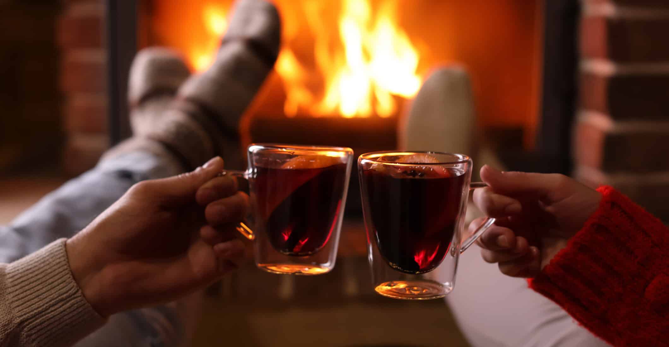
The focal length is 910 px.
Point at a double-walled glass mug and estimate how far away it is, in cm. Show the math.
Pixel: (415, 220)
Edge pixels: (415, 152), (415, 299)
Size in pixels = 299 − 152 = 147 px
Actual size ≈ 10.2 cm
Distance from the camera = focal length × actual size / size in pixels = 910 × 10.2 / 147 = 63.1 cm
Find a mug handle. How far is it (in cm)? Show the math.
Pixel: (480, 226)
Edge pixels: (466, 250), (482, 182)
Size in pixels = √((482 − 466)² + (250 − 182)²) = 70 px
Actual size ≈ 4.9 cm
Distance from the camera = focal length × actual size / size in pixels = 910 × 4.9 / 70 = 63.7 cm
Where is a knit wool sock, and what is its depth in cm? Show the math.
Pixel: (152, 101)
Edge pixels: (143, 150), (161, 47)
Size in pixels = √((161 − 143)² + (150 − 47)²) = 105 px
Actual size ≈ 15.5 cm
Distance from the camera = focal length × actual size / size in pixels = 910 × 15.5 / 105 = 134.3 cm
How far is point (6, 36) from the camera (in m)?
1.867
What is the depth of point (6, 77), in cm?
191.4
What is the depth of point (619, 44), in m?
1.306
